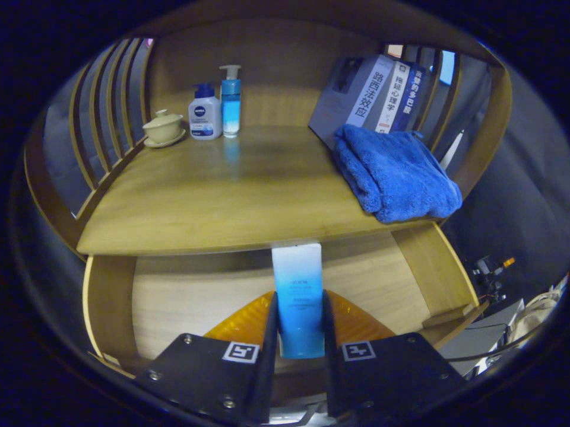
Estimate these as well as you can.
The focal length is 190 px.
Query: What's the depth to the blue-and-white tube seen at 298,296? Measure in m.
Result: Roughly 0.123m from the viewpoint.
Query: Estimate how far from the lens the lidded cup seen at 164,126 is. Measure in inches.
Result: It's about 10.5in away.
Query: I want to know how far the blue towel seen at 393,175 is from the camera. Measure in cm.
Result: 19.1cm.
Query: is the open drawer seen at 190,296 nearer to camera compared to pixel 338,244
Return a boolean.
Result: True
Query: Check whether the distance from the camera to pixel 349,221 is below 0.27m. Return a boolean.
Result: True
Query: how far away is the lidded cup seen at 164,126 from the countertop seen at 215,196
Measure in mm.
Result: Estimated: 217mm.
